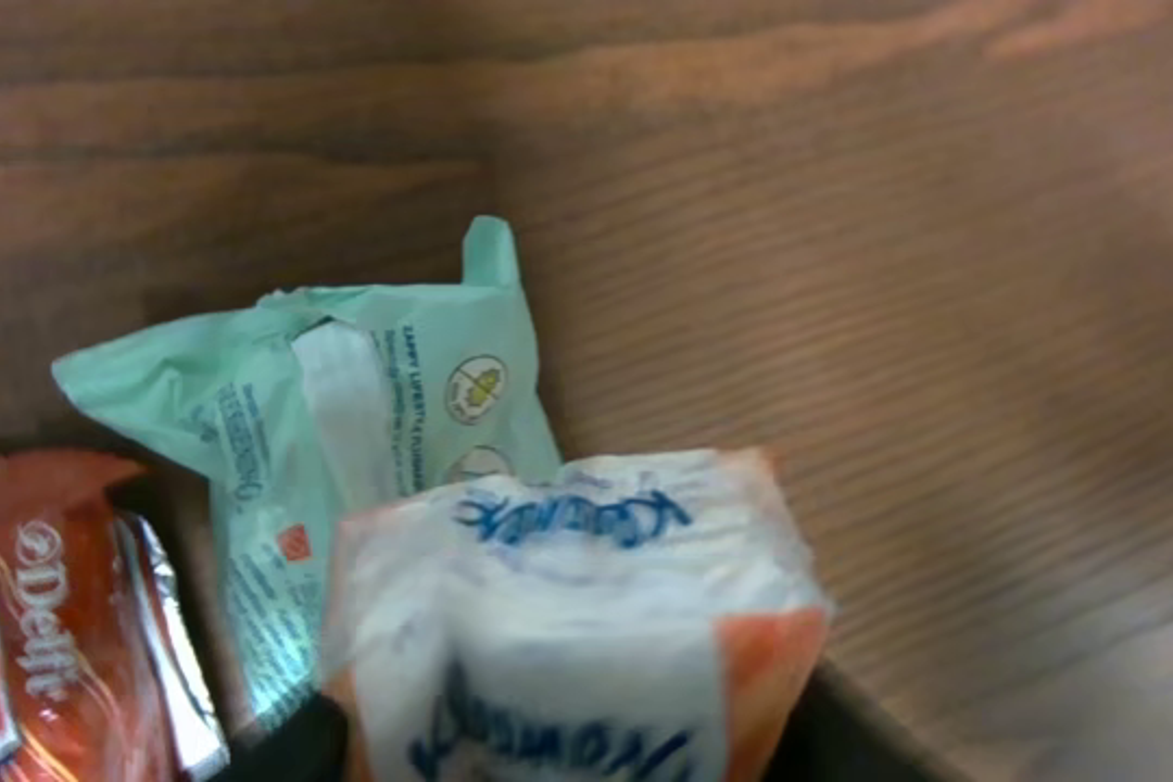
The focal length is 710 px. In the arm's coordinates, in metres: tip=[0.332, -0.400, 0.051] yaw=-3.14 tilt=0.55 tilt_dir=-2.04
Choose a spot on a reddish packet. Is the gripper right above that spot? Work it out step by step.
Reddish packet: at (51, 680)
Where the gripper would land: (562, 641)
Offset right in the image: about -0.069 m
Offset up in the image: about -0.008 m
Image right, in the arm's axes = (cos(yaw), sin(yaw)) = (cos(-3.14), sin(-3.14)) = (-1.000, -0.002)
Image up, in the arm's axes = (-sin(yaw), cos(yaw)) = (0.002, -1.000)
Move = offset right * image right + offset up * image up = -0.069 * (-1.000, -0.002) + (-0.008) * (0.002, -1.000) = (0.069, 0.008) m
Goal = tip + move = (0.332, -0.400) + (0.069, 0.008) = (0.401, -0.392) m
Length of the move = sqrt(0.069^2 + 0.008^2) = 0.069 m
Lined up (within 0.02 m)? 0.069 >= 0.02, so no
